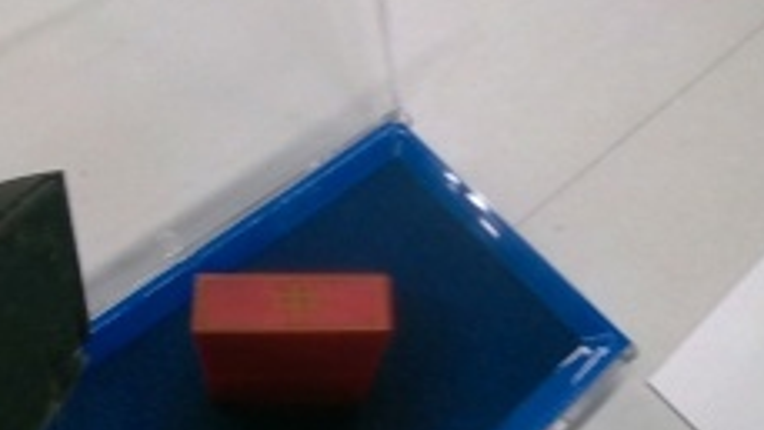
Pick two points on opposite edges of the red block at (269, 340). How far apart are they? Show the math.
True span ≈ 3.4 cm
Opposite edges: (195, 340), (392, 340)
Span in pixels = 392 - 195 = 197 px
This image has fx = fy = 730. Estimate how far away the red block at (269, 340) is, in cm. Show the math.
Distance from the camera = focal length * true span / span in pixels = 730 * 3.4 / 197 = 12.6 cm
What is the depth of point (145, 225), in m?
0.187
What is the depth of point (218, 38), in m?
0.217
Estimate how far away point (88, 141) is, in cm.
19.6
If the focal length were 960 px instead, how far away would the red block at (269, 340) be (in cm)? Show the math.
Distance from the camera = focal length * true span / span in pixels = 960 * 3.4 / 197 = 16.6 cm
